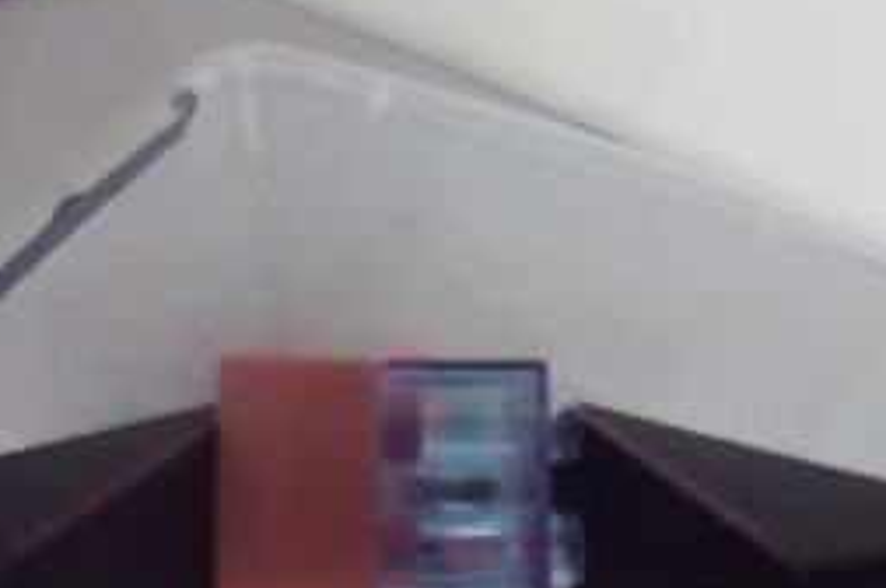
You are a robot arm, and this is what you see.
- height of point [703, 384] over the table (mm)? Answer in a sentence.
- It's 98 millimetres up.
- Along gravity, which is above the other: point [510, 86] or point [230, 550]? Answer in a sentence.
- Point [230, 550] is higher.
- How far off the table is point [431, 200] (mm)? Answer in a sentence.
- Its height is 139 millimetres.
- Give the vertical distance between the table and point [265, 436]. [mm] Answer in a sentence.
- It's 234 millimetres up.
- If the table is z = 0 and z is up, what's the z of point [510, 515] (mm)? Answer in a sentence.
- It's 228 millimetres up.
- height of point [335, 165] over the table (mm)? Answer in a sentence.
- Its height is 142 millimetres.
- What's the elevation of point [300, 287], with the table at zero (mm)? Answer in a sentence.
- It's 74 millimetres up.
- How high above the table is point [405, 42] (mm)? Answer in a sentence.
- It's 0 millimetres up.
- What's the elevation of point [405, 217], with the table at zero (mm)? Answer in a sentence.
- It's 128 millimetres up.
